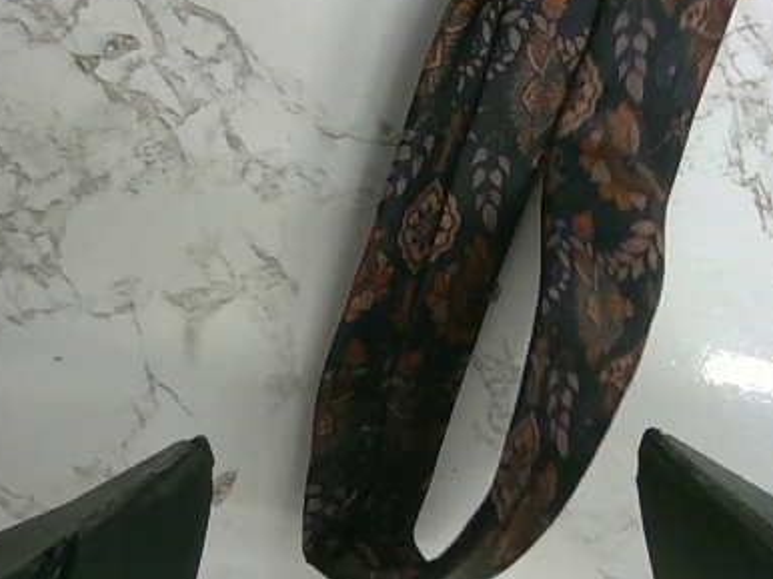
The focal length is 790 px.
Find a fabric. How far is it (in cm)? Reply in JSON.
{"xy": [567, 65], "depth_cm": 17.5}
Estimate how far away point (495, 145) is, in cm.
17.5
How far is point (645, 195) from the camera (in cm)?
17.8
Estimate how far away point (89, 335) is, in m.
0.175
